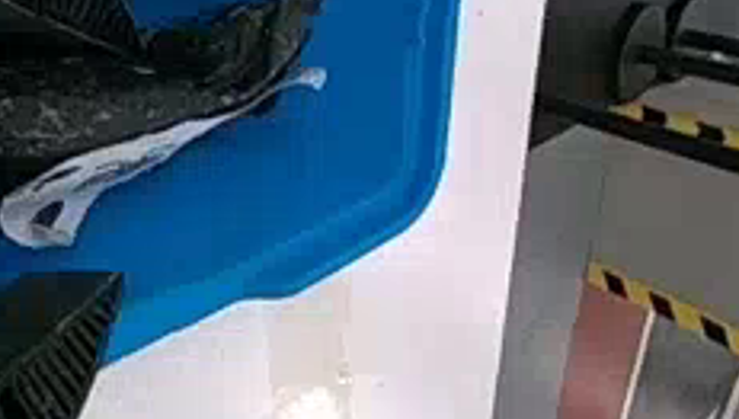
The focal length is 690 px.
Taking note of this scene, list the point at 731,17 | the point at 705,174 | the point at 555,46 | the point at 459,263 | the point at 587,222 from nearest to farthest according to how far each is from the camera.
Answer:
the point at 459,263, the point at 555,46, the point at 705,174, the point at 587,222, the point at 731,17

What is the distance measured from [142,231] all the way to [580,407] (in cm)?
345.2

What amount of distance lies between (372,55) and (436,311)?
0.782 feet

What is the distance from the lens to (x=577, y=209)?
240.3 cm

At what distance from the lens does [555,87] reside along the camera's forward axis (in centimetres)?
201.7

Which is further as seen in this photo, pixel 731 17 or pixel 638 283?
pixel 731 17

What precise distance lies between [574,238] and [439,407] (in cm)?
211.8

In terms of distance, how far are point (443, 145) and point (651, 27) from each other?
228.6cm

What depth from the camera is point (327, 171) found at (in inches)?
9.39

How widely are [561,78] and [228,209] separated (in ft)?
6.381

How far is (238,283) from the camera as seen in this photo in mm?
201

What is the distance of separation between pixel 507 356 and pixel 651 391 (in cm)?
220.2

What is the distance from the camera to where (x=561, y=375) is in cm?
297.0

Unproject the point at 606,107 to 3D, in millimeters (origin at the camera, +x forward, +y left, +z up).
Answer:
(2305, -790, 343)

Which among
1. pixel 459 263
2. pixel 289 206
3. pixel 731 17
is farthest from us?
pixel 731 17

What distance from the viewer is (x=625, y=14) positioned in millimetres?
2160

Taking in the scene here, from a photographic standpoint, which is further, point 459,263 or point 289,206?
point 459,263

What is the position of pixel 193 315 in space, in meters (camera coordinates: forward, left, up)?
(0.193, 0.049, -0.029)

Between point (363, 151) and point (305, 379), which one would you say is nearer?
point (363, 151)

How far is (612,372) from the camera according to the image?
3.501 m

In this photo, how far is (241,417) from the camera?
0.337m

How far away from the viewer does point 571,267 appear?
257.4 cm

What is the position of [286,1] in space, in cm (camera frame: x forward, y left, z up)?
(21.9, 2.7, 6.7)
